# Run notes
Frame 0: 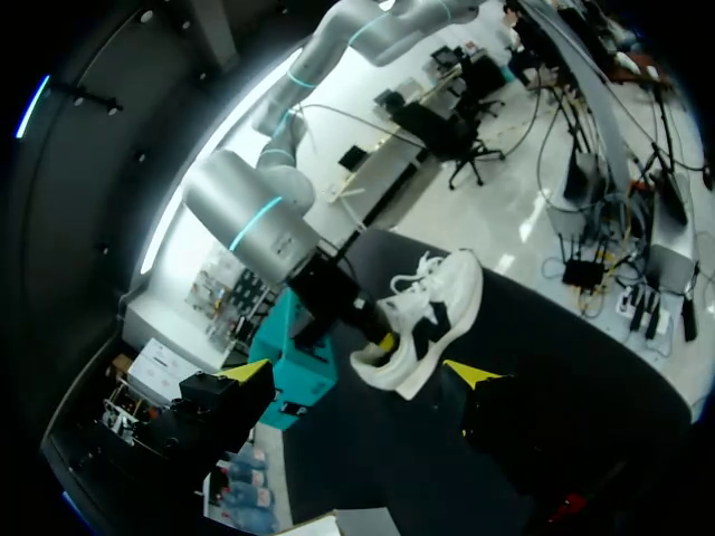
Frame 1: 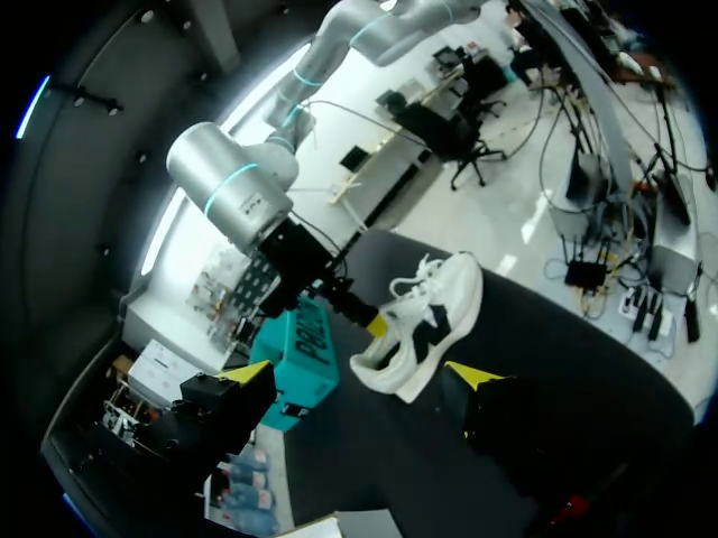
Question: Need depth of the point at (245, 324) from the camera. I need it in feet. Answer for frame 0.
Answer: 8.7 feet, roughly.

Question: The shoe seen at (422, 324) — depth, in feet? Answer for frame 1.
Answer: Its depth is about 1.1 feet.

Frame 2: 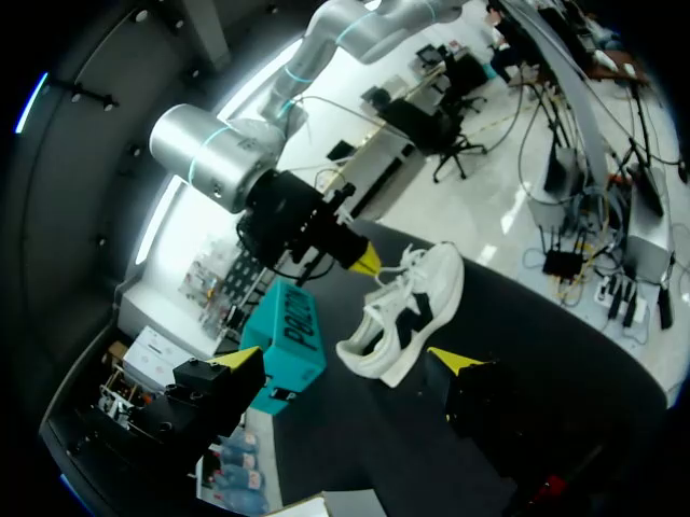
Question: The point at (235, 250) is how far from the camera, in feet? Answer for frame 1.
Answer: Roughly 9.3 feet from the viewpoint.

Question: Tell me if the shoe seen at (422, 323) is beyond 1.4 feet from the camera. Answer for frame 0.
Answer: Nope

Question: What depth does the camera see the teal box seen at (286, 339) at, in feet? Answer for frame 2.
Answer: Somewhere near 1.8 feet.

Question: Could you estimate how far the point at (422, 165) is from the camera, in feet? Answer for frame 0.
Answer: It's roughly 10.5 feet from the lens.

